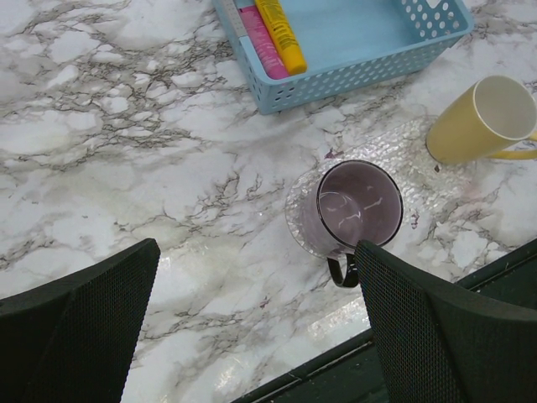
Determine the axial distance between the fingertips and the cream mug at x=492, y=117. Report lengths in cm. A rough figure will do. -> 26 centimeters
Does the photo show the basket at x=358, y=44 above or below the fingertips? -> above
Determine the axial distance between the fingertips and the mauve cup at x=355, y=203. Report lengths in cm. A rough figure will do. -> 17 centimeters
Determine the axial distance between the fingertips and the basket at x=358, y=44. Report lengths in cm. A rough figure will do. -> 40 centimeters
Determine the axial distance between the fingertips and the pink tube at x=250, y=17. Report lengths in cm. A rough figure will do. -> 40 centimeters
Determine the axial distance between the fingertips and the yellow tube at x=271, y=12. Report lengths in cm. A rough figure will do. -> 39 centimeters
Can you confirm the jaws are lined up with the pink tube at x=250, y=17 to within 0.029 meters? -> no
